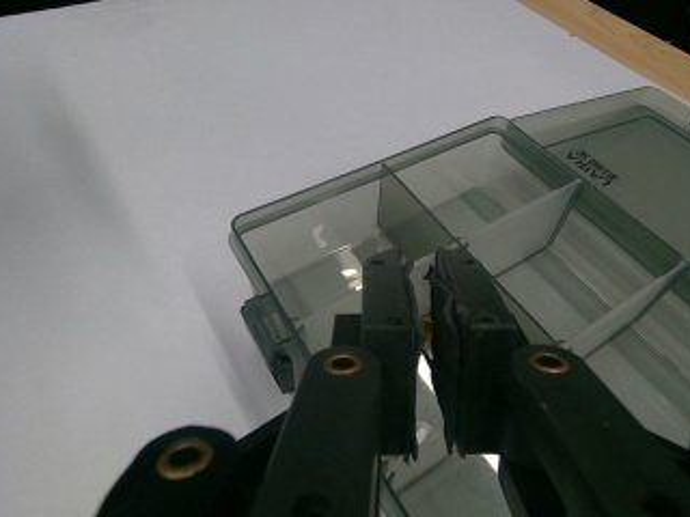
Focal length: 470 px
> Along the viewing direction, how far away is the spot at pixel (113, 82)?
It's about 29.0 centimetres away.
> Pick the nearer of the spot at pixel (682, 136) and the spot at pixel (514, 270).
Pretty sure it's the spot at pixel (514, 270).
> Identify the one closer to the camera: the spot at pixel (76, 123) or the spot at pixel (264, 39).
The spot at pixel (76, 123) is in front.
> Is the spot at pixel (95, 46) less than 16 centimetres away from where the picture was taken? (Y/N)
N
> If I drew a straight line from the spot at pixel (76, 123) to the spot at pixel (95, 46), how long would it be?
That's roughly 8.2 centimetres.
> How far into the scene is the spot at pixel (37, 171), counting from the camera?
I'd say 24.3 centimetres.
